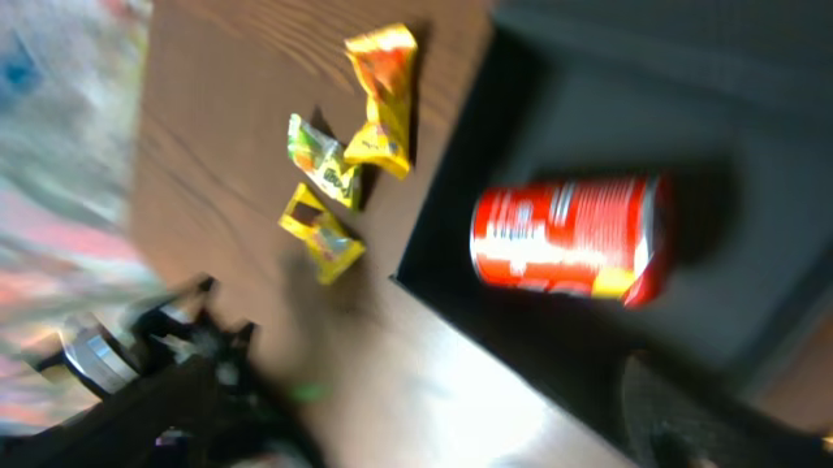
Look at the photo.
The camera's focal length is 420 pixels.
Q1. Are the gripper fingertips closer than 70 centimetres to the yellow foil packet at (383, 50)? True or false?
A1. true

